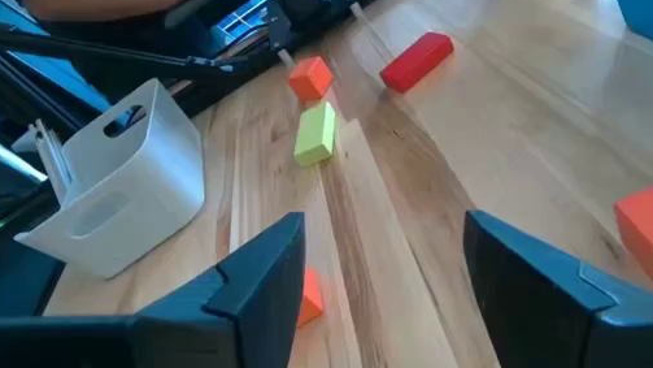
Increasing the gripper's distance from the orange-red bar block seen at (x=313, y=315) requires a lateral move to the right.
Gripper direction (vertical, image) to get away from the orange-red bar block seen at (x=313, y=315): up.
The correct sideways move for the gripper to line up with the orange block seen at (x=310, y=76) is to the left.
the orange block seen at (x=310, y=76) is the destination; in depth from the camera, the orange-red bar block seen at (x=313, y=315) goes farther
